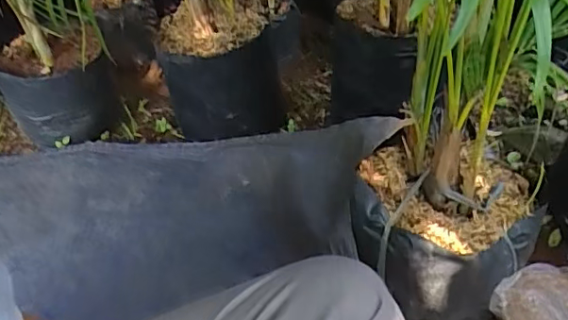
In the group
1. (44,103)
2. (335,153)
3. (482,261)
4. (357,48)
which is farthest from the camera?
(44,103)

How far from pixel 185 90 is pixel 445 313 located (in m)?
0.52

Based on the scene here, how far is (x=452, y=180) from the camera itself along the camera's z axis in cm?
53.9

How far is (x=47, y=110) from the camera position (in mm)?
1025

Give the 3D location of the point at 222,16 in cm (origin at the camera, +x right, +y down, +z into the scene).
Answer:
(-10.2, -23.7, 89.5)

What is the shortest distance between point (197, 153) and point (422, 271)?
507 mm

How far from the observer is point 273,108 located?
90.6 cm

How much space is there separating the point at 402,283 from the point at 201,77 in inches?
17.96

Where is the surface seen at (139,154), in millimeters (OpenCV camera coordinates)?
(-247, -10, 932)

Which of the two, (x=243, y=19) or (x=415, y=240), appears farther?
(x=243, y=19)

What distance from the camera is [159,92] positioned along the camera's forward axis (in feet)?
4.18

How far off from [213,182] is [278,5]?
1.817ft

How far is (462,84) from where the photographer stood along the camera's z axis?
0.45 metres

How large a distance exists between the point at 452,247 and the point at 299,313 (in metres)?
0.17

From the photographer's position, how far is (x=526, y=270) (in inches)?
22.22

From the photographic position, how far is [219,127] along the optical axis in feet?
2.98

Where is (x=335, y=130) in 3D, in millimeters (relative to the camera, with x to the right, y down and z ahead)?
(71, -41, 761)

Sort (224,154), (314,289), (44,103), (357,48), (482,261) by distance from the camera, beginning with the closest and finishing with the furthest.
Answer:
(314,289)
(482,261)
(357,48)
(224,154)
(44,103)

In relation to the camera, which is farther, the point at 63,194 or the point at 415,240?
the point at 63,194

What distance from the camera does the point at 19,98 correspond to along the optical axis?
1.00 meters

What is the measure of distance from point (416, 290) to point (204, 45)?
499 millimetres

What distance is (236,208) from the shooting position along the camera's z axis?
2.512 ft

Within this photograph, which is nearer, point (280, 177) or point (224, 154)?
point (280, 177)
